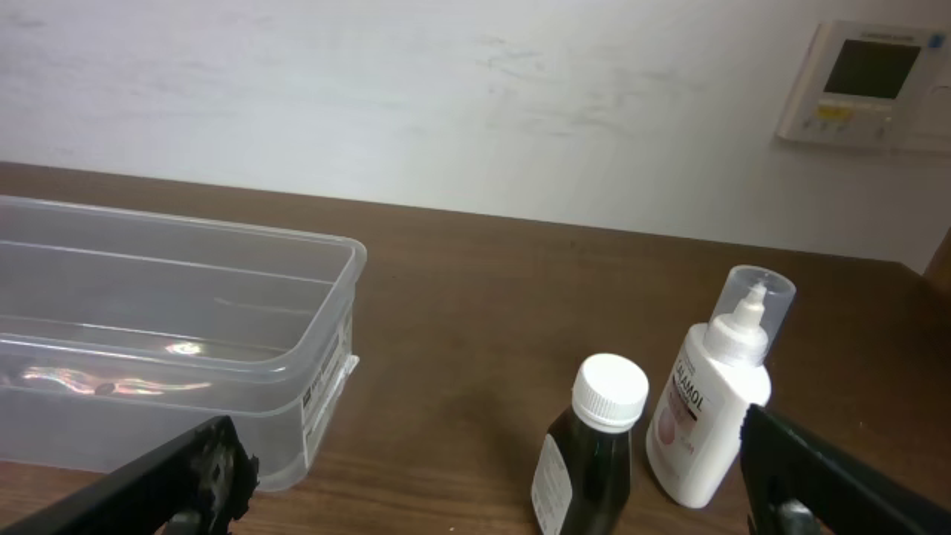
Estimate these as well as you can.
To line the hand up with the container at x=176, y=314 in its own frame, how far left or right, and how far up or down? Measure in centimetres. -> 22.2 left, 11.0 down
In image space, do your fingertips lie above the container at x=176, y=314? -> no
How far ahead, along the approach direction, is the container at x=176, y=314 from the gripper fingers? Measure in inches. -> 9.3
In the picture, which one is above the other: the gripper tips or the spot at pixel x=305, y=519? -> the gripper tips
